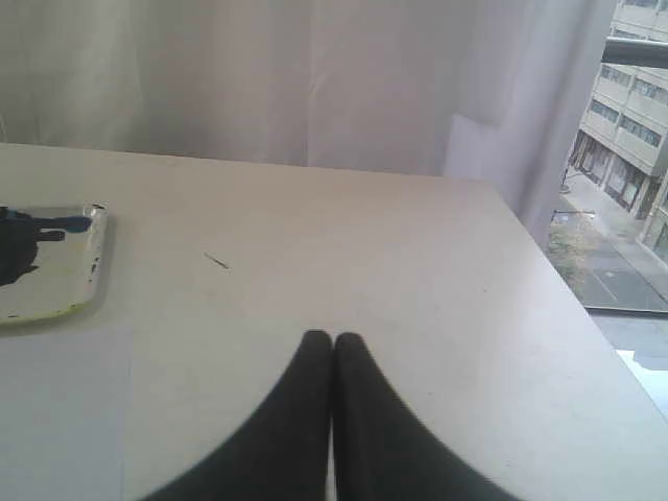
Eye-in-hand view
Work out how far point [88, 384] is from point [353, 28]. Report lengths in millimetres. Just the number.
556
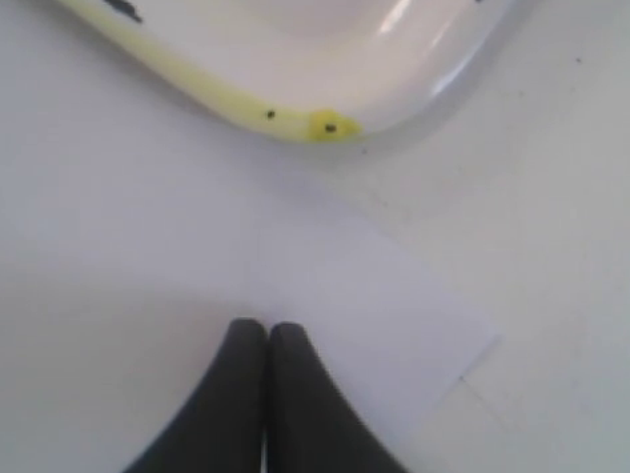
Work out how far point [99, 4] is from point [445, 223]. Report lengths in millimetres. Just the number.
79
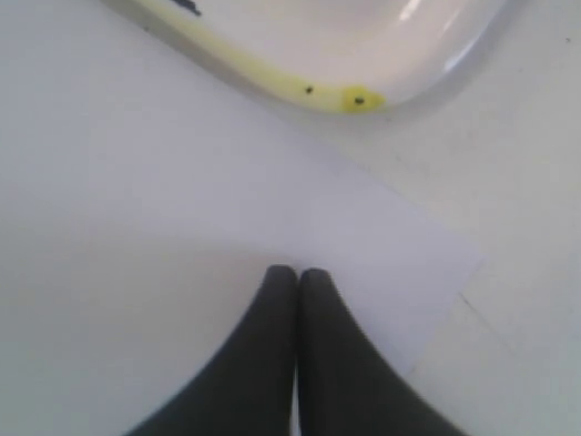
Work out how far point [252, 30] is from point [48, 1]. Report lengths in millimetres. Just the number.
49
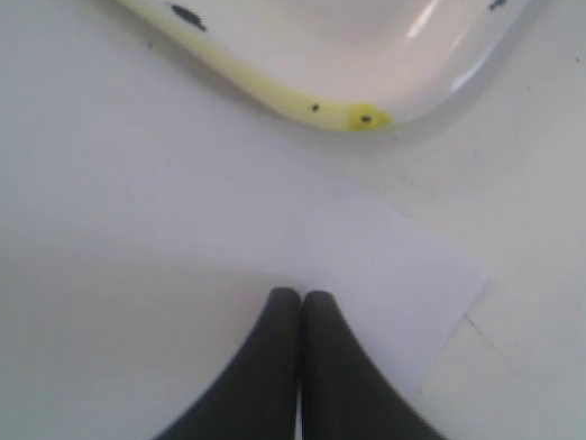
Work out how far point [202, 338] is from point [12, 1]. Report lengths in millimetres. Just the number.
88
